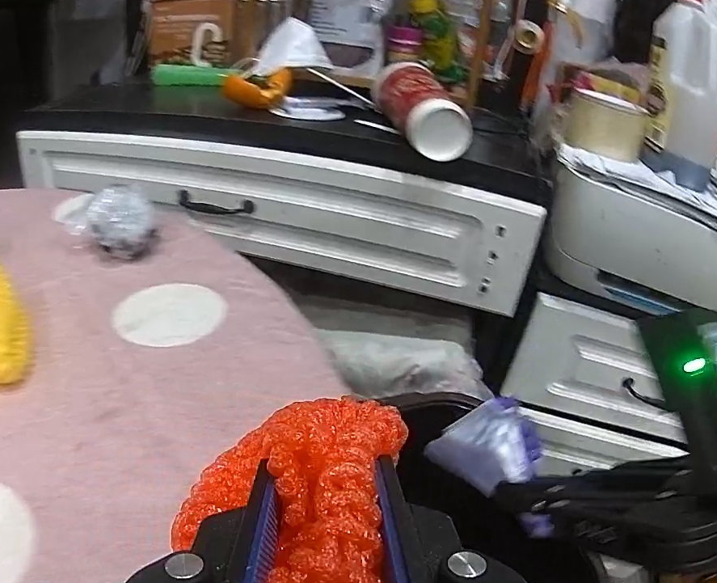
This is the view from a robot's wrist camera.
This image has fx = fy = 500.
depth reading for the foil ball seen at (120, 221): 0.327 m
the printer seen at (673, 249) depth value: 0.470 m
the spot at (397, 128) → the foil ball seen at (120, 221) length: 0.379 m
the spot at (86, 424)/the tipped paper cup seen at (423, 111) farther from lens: the tipped paper cup seen at (423, 111)
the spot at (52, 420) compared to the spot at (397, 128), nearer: the spot at (52, 420)
